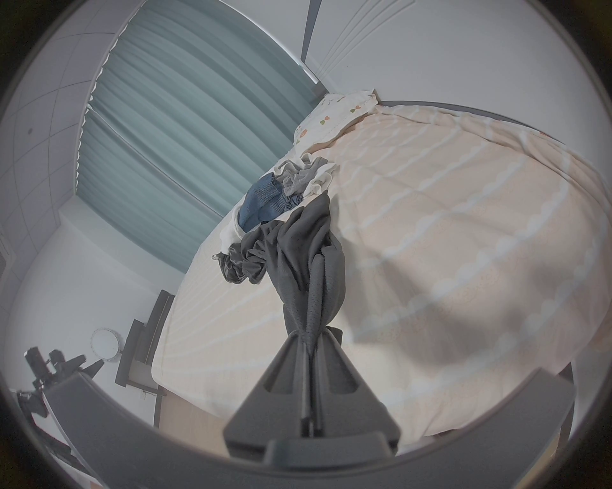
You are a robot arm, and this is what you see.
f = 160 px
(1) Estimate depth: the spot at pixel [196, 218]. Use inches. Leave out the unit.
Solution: 74
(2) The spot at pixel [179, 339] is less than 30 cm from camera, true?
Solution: No.
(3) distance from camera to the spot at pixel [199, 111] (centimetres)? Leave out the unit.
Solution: 110
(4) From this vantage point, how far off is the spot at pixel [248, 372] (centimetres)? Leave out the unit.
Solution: 24
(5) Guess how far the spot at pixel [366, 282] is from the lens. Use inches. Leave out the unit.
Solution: 8
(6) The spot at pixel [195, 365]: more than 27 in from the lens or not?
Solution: No.
